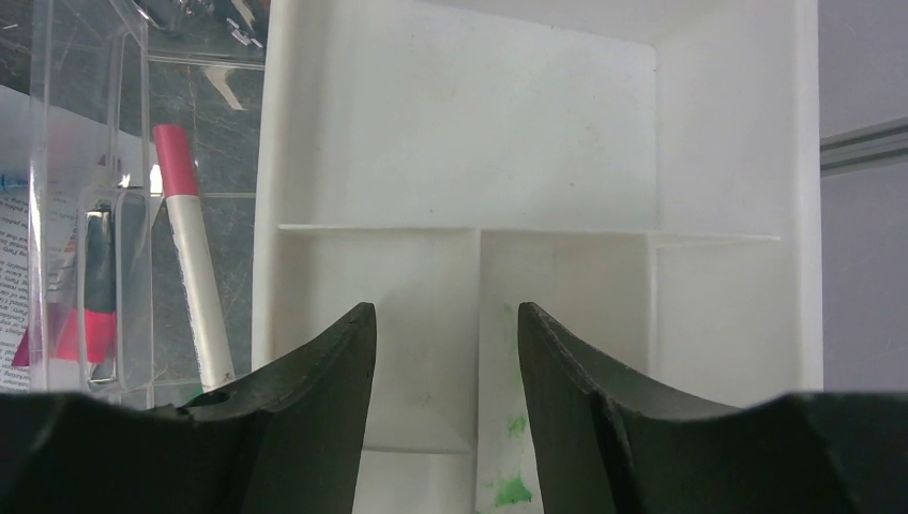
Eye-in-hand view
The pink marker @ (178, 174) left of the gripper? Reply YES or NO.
YES
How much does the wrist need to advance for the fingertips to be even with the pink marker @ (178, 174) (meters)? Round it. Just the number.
0.07
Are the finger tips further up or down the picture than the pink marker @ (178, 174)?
down
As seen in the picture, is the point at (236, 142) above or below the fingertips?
above
